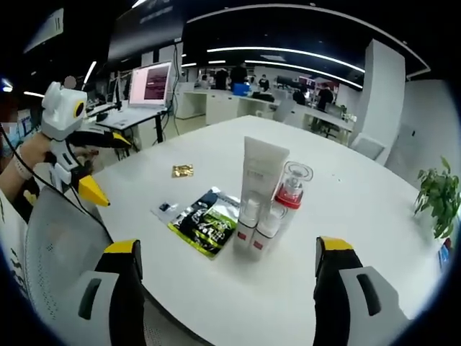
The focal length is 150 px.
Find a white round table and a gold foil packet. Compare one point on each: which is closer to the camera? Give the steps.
White round table: pixel (346, 209), depth ≈ 34.3 cm
Gold foil packet: pixel (181, 171), depth ≈ 45.4 cm
Comparison: 34.3 < 45.4
Answer: white round table
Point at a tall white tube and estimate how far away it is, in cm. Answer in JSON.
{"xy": [260, 176], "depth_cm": 20.2}
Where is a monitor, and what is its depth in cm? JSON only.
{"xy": [151, 85], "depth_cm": 60.3}
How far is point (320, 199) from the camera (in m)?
0.381
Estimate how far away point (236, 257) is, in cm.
24.0
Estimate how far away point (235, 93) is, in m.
2.551
